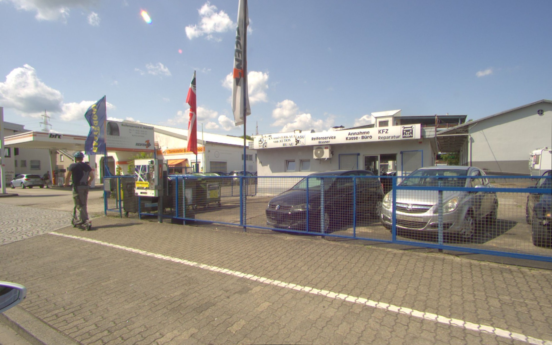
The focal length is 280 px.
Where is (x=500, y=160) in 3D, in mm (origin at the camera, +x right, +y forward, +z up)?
(21340, 26861, 1594)

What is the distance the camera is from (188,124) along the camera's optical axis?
513 inches

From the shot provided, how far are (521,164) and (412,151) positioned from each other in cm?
2091

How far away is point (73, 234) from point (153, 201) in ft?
6.49

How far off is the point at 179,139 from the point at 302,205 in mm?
29266

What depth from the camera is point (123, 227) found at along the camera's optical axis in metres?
7.39

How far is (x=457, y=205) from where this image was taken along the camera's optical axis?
534cm

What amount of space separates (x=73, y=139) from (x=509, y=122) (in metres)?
41.0

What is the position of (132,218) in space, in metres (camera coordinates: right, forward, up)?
(-4.60, 9.00, -1.25)

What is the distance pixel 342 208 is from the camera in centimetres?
543

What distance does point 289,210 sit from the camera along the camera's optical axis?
644 cm

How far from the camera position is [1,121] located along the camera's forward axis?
20315 mm

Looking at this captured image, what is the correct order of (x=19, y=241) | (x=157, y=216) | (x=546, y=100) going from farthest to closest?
(x=546, y=100) > (x=157, y=216) > (x=19, y=241)

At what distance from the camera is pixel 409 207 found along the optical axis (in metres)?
5.20

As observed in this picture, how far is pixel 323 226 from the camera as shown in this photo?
6358mm

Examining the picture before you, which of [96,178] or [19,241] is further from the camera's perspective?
[96,178]

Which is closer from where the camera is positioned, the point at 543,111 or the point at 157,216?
the point at 157,216

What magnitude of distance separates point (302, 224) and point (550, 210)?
417 centimetres

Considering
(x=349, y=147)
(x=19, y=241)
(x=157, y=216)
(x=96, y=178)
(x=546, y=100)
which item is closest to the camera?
(x=19, y=241)

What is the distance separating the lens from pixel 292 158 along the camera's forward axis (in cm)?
1650

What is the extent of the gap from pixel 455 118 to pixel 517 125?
45325 millimetres

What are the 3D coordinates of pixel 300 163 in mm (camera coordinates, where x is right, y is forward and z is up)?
(1362, 16345, 789)
